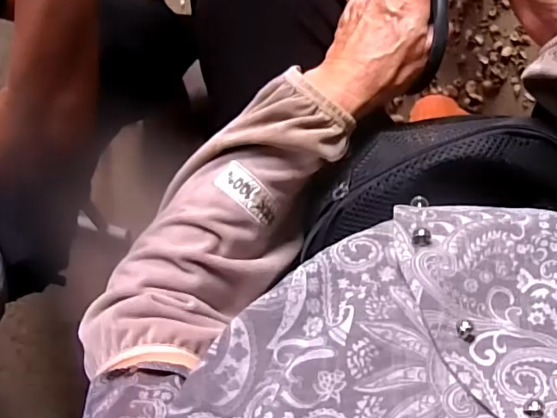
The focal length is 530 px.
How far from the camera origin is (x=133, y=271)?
336mm

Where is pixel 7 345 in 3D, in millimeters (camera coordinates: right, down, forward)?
(-745, 325, 1242)

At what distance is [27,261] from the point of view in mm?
644

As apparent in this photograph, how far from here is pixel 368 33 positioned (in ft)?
1.219

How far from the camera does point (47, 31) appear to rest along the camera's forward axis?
348 millimetres

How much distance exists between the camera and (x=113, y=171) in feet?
3.278

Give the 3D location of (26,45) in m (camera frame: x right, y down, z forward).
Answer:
(-0.197, -0.120, 0.354)

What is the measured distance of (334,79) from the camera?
367mm

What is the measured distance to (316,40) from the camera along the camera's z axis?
405 millimetres

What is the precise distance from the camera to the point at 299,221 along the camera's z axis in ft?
1.307

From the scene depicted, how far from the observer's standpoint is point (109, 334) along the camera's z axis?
1.015 feet
